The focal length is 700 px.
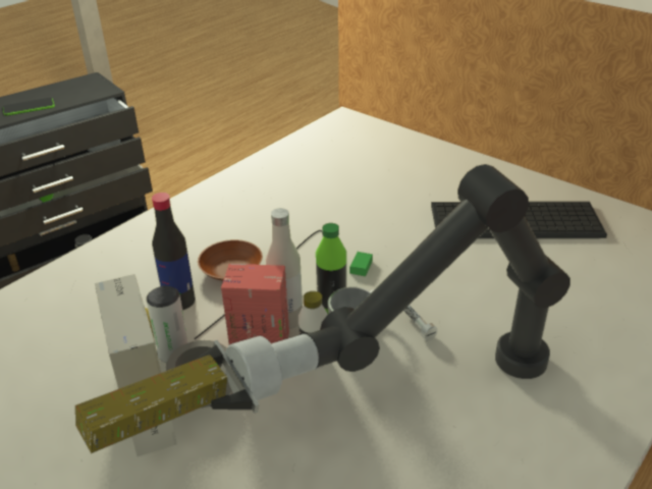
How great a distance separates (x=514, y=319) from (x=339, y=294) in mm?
303

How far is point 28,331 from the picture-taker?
126.8 cm

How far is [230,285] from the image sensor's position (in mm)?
1125

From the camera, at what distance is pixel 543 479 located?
99.4 cm

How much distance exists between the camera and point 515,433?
1.061 metres

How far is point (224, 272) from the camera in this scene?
54.79 inches

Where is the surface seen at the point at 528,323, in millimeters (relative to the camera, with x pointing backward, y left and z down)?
(-1100, -320, 125)

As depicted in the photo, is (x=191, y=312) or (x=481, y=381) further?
(x=191, y=312)

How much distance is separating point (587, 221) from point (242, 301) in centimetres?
79.5

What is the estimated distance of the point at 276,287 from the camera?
111.8 centimetres

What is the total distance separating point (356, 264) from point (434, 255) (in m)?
0.432

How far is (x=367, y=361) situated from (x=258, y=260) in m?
0.435

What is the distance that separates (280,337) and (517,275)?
0.399 m

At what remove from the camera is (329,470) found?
1015mm

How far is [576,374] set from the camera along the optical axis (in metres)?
1.157

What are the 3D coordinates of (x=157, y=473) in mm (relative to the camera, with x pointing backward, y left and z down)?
(-1017, 244, 331)

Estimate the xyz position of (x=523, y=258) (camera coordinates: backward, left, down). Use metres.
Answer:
(-1.001, -0.284, 0.020)

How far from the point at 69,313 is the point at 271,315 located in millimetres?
419

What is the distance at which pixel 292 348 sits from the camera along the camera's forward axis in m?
0.975
